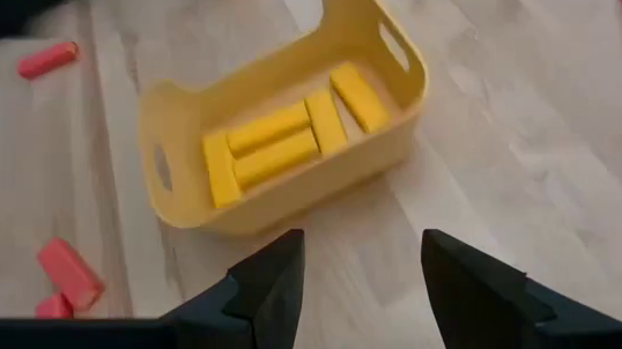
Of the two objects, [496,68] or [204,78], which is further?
[204,78]

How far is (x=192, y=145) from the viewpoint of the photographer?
33.5 cm

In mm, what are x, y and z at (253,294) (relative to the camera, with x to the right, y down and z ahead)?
(-10, 21, 65)

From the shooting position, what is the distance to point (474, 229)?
257mm

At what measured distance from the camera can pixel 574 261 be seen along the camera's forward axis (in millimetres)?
230

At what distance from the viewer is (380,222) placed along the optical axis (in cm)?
28.0

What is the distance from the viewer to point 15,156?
0.436 metres

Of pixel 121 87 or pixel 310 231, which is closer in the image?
pixel 310 231

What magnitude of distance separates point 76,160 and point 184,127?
16.0cm

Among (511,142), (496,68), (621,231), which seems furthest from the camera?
(496,68)

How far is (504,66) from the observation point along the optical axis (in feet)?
0.994

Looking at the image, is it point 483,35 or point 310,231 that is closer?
point 310,231

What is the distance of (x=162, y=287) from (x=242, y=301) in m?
0.282

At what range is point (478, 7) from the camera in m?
0.336

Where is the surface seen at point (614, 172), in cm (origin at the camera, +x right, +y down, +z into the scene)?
(21.0, -0.1, 24.4)

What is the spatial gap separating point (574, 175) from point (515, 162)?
3.9 centimetres

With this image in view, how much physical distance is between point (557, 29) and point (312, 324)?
31.2 cm

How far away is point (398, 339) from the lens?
0.243 meters

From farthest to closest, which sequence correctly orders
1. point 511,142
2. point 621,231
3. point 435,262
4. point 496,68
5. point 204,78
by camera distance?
point 204,78, point 496,68, point 511,142, point 621,231, point 435,262

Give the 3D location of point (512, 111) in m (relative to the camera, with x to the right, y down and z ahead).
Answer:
(0.159, -0.050, 0.285)

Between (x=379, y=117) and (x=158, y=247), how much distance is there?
21.9 centimetres

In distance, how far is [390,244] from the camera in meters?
0.271

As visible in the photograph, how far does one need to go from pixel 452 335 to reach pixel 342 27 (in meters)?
0.279
